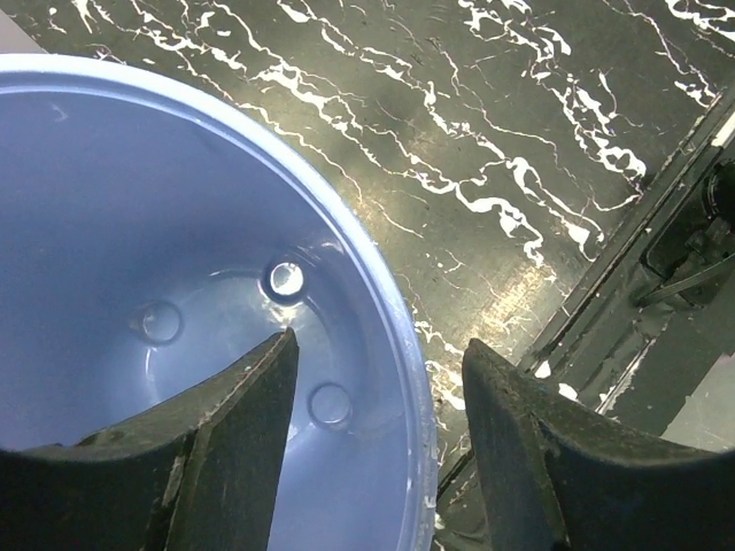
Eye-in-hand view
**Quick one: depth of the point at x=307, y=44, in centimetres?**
about 43.6cm

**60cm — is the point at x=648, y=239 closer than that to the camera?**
yes

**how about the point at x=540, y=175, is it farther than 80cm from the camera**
no

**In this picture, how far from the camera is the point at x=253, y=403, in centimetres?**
about 10.4cm

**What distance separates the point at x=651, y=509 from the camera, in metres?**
about 0.048m

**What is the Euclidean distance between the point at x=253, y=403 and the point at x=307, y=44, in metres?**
about 0.404m

